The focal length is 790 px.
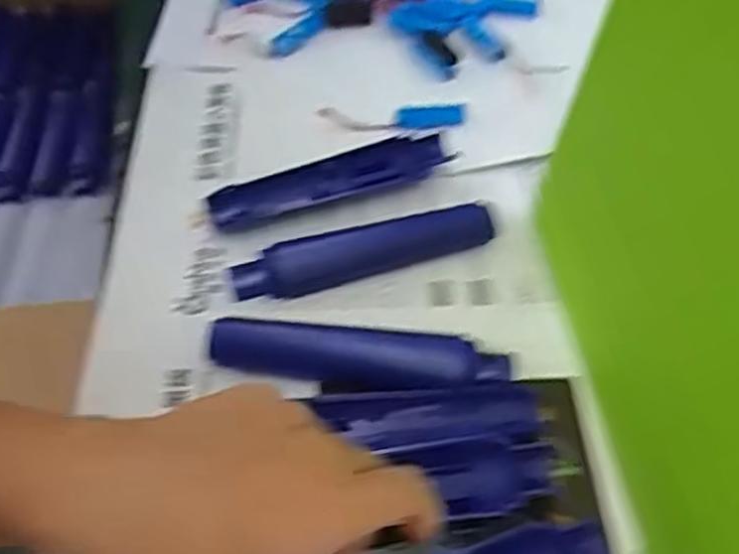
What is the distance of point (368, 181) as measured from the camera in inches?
20.41

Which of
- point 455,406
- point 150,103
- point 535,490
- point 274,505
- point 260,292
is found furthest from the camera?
point 150,103

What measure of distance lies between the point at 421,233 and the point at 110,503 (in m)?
0.28

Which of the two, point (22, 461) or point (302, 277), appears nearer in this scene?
point (22, 461)

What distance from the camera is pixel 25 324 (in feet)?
1.93

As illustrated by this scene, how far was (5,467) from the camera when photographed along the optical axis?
29.0 centimetres

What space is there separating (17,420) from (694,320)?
39.8 centimetres

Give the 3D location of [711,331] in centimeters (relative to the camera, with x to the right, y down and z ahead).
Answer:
(22.2, 3.5, 50.6)

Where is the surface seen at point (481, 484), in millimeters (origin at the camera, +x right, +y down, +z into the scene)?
(55, 102, 383)

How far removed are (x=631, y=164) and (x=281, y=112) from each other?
329 mm

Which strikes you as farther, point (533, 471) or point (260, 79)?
point (260, 79)

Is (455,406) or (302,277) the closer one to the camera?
(455,406)

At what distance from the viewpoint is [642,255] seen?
478 millimetres

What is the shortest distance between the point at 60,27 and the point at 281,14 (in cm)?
35.2

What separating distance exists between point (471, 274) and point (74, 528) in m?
0.28

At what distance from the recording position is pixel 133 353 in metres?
0.58

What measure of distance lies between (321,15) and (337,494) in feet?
1.41

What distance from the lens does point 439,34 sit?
0.60 meters

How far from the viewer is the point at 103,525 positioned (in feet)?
0.90

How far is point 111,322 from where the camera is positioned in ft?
1.90

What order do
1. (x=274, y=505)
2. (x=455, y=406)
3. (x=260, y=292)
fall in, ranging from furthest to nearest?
(x=260, y=292) → (x=455, y=406) → (x=274, y=505)

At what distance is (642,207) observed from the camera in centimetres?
45.2

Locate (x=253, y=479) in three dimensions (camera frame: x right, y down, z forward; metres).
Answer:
(-0.040, 0.071, 0.276)
